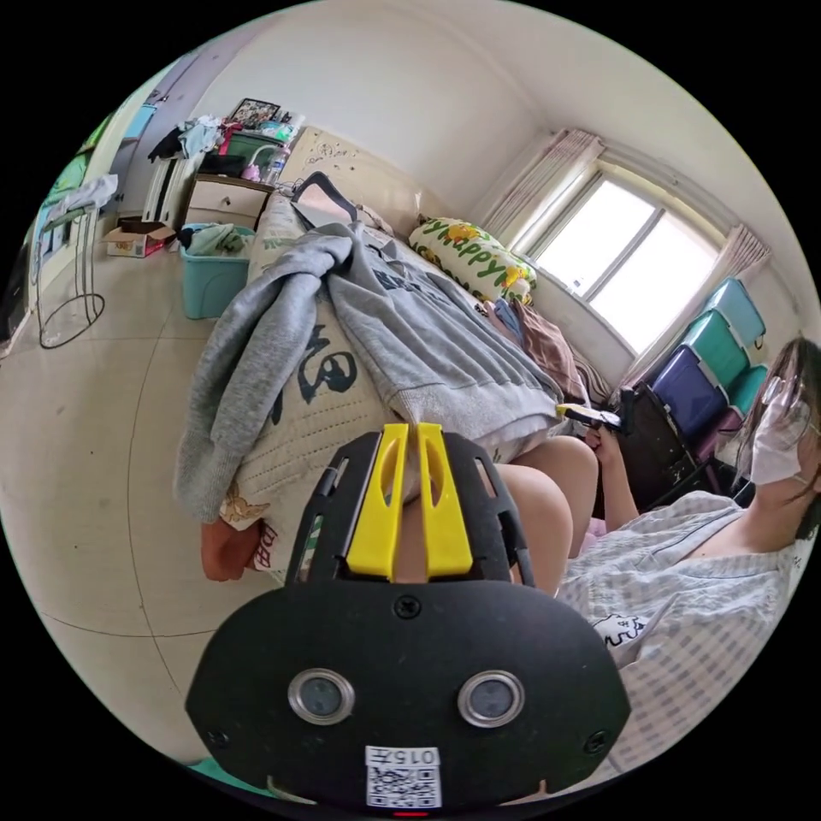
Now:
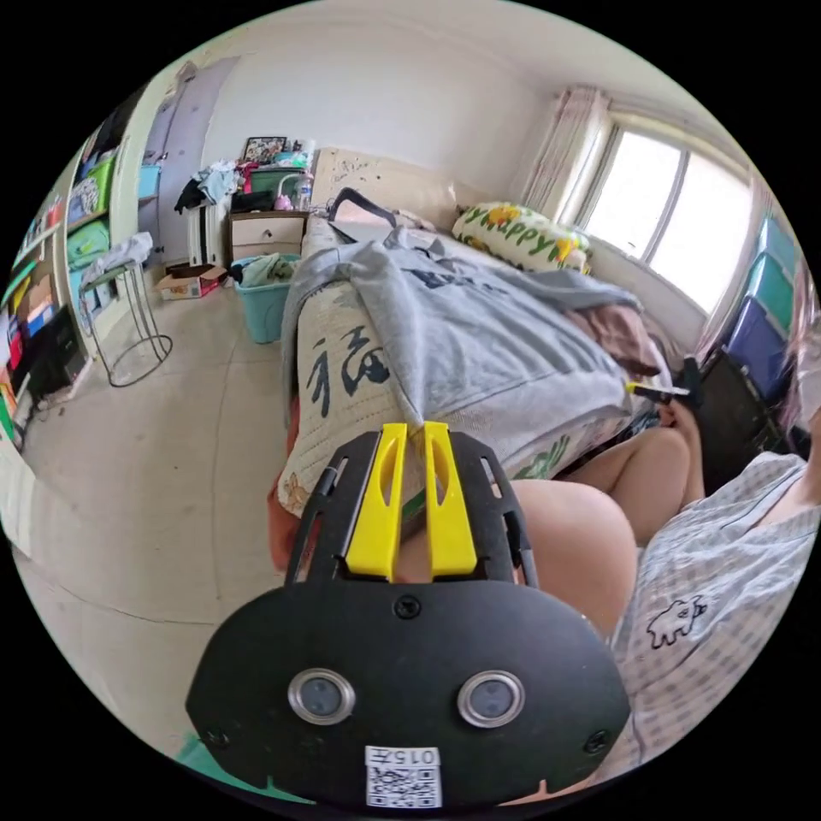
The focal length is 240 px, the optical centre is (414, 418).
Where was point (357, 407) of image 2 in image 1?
[315, 417]
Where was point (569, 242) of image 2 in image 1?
[518, 271]
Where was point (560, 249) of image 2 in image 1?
[508, 276]
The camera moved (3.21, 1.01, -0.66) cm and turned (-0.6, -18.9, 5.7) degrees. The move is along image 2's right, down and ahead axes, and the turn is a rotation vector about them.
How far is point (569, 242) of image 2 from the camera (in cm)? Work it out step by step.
Match in image 1: (518, 271)
Lens distortion: too large to triangulate
Depth by eye: about 113.4 cm
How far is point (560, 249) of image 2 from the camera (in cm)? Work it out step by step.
Match in image 1: (508, 276)
Lens distortion: too large to triangulate
Depth by eye: about 116.0 cm
